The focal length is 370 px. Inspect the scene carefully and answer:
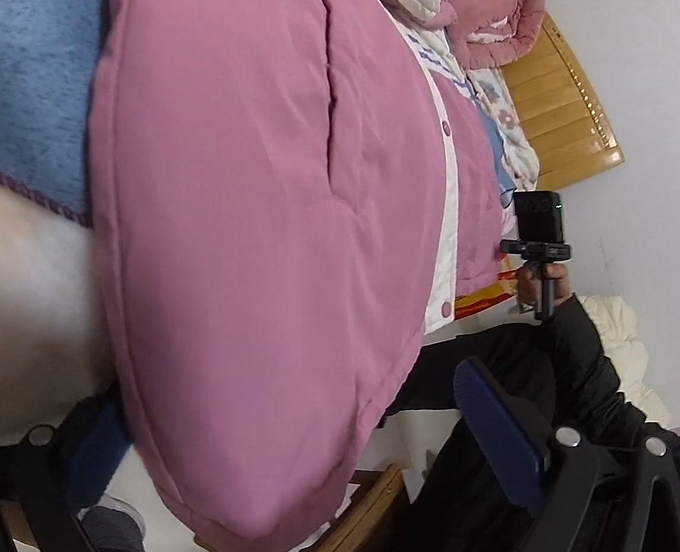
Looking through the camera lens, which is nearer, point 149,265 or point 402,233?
point 149,265

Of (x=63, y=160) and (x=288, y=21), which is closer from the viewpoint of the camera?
(x=63, y=160)

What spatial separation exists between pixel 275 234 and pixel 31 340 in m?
0.068

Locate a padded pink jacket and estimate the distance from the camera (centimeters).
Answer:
(257, 210), 9.0 centimeters

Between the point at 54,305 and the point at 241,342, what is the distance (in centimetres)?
4.5

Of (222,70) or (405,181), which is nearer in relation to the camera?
(222,70)

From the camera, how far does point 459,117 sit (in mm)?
391

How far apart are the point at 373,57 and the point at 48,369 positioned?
198 millimetres

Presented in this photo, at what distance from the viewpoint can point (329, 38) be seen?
0.134m

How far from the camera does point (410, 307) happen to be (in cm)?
20.7

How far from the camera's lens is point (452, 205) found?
313 millimetres

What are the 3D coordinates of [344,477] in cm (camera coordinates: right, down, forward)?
(0.3, 7.6, 12.3)

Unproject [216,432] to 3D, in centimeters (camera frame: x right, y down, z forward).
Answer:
(-2.9, 3.8, 7.9)

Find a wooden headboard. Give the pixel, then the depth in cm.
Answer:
(564, 111), 116.7 cm

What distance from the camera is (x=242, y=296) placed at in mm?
85

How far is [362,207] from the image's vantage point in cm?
15.2

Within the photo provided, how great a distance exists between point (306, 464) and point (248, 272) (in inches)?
2.66

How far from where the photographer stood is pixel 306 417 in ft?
0.352

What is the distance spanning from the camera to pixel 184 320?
0.073 meters
